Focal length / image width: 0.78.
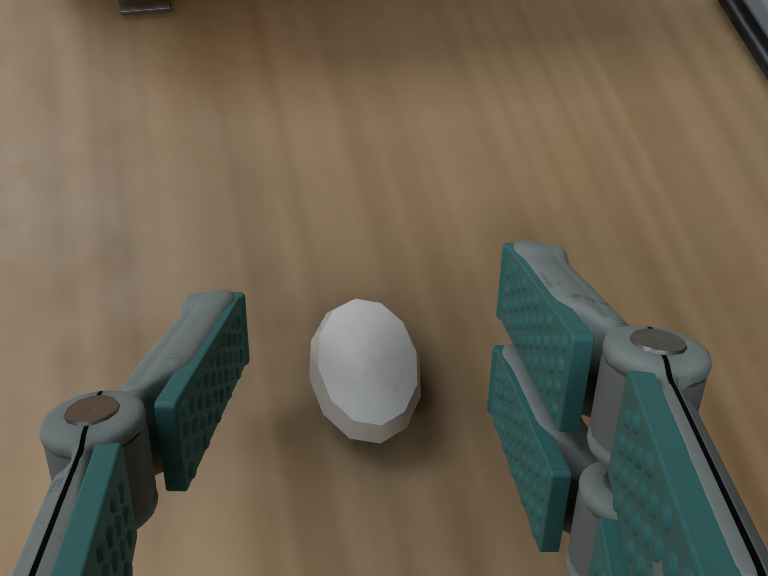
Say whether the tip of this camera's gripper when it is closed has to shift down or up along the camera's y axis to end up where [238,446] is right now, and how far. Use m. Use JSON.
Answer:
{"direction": "down", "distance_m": 0.025}

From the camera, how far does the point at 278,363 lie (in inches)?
6.60

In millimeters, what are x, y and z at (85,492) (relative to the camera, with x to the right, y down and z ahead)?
(-38, 26, 78)

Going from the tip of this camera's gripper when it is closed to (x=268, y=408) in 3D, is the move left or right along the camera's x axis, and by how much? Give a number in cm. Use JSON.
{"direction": "left", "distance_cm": 2.8}

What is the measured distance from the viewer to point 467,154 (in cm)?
20.5

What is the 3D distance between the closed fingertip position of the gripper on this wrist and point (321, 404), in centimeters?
3.2

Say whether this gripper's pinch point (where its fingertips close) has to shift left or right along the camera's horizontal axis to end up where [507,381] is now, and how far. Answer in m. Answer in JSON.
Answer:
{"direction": "right", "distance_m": 0.030}

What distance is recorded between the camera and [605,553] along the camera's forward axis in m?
0.087

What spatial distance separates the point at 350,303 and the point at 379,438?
3.5 centimetres

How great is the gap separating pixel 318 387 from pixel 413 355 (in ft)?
0.084

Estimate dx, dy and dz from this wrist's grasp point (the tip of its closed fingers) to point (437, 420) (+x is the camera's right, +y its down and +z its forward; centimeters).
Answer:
(1.8, 2.1, 3.7)

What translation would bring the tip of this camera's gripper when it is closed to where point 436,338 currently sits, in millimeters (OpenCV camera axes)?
(18, -1, 47)

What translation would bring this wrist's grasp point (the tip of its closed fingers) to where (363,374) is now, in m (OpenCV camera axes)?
(-0.002, 0.005, 0.019)

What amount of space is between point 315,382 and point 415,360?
2.6 cm

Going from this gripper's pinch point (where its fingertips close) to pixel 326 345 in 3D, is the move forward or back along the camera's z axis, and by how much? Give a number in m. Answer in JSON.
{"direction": "forward", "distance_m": 0.024}

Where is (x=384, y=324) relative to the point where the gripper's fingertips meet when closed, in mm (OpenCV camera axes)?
(3, -6, 27)

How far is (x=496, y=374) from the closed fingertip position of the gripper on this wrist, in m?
0.032

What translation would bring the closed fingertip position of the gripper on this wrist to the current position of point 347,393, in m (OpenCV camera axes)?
(-0.006, 0.010, 0.019)

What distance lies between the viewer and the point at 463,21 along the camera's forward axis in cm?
23.0

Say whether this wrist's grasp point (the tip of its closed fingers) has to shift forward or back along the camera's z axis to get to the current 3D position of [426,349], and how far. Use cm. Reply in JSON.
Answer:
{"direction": "forward", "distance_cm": 4.5}
